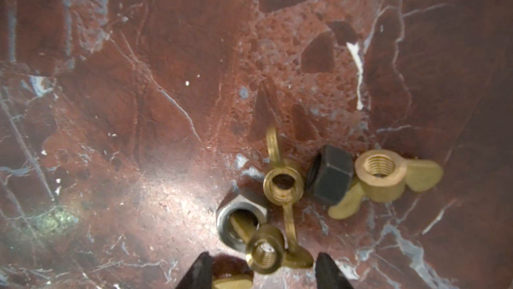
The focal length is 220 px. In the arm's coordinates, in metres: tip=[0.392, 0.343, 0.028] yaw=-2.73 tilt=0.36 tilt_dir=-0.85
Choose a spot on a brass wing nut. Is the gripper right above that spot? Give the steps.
Brass wing nut: at (265, 254)
Going straight down, the gripper lands at: (264, 261)
Gap right in the image ≈ 0.001 m
Gap up in the image ≈ 0.008 m
Image right, in the arm's axes = (cos(yaw), sin(yaw)) = (cos(-2.73), sin(-2.73)) = (-0.916, -0.400)
Image up, in the arm's axes = (-sin(yaw), cos(yaw)) = (0.400, -0.916)
Move = gap right · image right + gap up · image up = 0.001 · (-0.916, -0.400) + 0.008 · (0.400, -0.916) = (0.002, -0.008) m
Goal = tip + move = (0.392, 0.343) + (0.002, -0.008) = (0.394, 0.335) m
Distance to move = √(0.002² + (-0.008)²) = 0.008 m
Lined up (within 0.02 m)? 0.008 < 0.02, so yes
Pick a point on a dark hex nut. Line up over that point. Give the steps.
Dark hex nut: at (330, 178)
Going straight down, the gripper lands at: (264, 261)
Gap right in the image ≈ 0.025 m
Gap up in the image ≈ 0.038 m
Image right, in the arm's axes = (cos(yaw), sin(yaw)) = (cos(-2.73), sin(-2.73)) = (-0.916, -0.400)
Image up, in the arm's axes = (-sin(yaw), cos(yaw)) = (0.400, -0.916)
Move = gap right · image right + gap up · image up = 0.025 · (-0.916, -0.400) + 0.038 · (0.400, -0.916) = (-0.008, -0.045) m
Goal = tip + move = (0.392, 0.343) + (-0.008, -0.045) = (0.384, 0.298) m
Distance to move = √((-0.008)² + (-0.045)²) = 0.046 m
Lined up to begin with (within 0.02 m)? 0.046 ≥ 0.02, so no
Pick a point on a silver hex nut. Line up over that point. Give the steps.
Silver hex nut: at (223, 225)
Going straight down, the gripper lands at: (264, 261)
Gap right in the image ≈ -0.018 m
Gap up in the image ≈ 0.013 m
Image right, in the arm's axes = (cos(yaw), sin(yaw)) = (cos(-2.73), sin(-2.73)) = (-0.916, -0.400)
Image up, in the arm's axes = (-sin(yaw), cos(yaw)) = (0.400, -0.916)
Move = gap right · image right + gap up · image up = -0.018 · (-0.916, -0.400) + 0.013 · (0.400, -0.916) = (0.022, -0.005) m
Goal = tip + move = (0.392, 0.343) + (0.022, -0.005) = (0.414, 0.338) m
Distance to move = √(0.022² + (-0.005)²) = 0.023 m
Lined up to begin with (within 0.02 m)? 0.023 ≥ 0.02, so no
